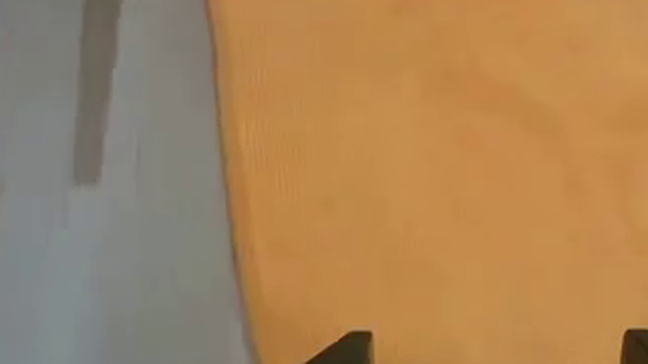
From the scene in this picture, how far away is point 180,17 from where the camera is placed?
0.882 ft

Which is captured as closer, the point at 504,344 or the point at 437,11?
the point at 504,344

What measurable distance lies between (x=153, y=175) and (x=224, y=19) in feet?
0.232

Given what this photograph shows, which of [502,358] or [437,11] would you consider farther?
[437,11]

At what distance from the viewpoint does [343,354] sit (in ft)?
0.301

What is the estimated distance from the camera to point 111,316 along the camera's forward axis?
0.213 m

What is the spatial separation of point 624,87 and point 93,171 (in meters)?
0.229

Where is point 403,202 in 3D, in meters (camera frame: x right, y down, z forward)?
(0.031, 0.008, 0.245)

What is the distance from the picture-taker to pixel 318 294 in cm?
22.5

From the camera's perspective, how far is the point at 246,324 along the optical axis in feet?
0.716

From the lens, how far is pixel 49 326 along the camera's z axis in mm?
209

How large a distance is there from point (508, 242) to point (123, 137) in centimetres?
14.5

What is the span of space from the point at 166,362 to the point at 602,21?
0.252m

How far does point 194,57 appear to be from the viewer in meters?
0.261

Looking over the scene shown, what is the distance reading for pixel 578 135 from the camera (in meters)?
0.276

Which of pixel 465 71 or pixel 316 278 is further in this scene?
pixel 465 71

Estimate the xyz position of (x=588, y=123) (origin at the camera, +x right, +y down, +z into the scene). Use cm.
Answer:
(11.9, -2.7, 28.0)

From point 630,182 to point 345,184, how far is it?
0.130 m

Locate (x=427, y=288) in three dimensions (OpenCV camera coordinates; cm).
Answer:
(3.8, 3.9, 23.3)

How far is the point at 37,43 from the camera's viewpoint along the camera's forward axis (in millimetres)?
253

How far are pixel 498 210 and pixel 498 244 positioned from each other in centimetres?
1.4
